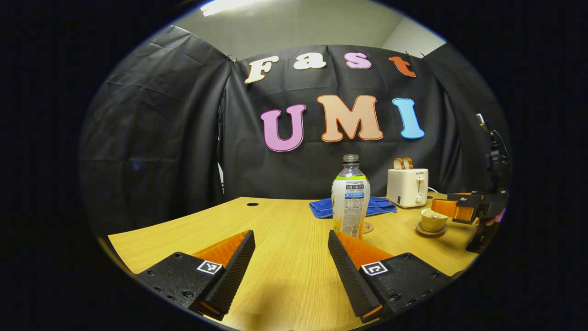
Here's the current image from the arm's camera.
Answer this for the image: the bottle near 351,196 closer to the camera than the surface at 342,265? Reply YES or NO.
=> NO.
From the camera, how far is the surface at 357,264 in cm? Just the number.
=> 7.5
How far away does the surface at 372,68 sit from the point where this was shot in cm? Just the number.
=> 66.4
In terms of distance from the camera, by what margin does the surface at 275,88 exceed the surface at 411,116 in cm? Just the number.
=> 20.1
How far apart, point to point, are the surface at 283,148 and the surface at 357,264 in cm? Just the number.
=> 76.0
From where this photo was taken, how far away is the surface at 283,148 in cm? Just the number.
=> 80.2
